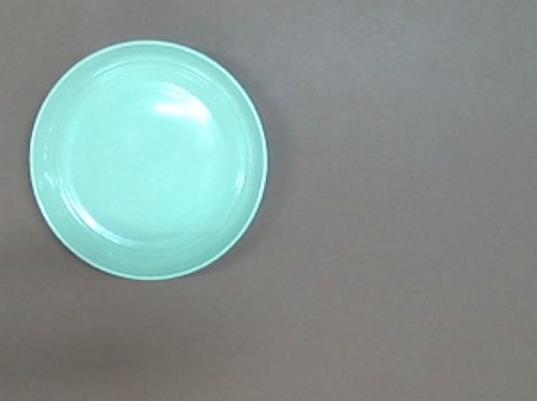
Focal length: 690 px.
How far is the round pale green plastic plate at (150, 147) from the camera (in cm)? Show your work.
True size ≈ 19.8 cm
Opposite edges: (148, 41), (148, 278)
Size in the image = 278 − 41 = 237 px
Distance = focal length × true size / size in the image = 690 × 19.8 / 237 = 57.6 cm
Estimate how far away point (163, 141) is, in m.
0.594
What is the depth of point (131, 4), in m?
0.579
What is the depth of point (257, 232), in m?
0.609
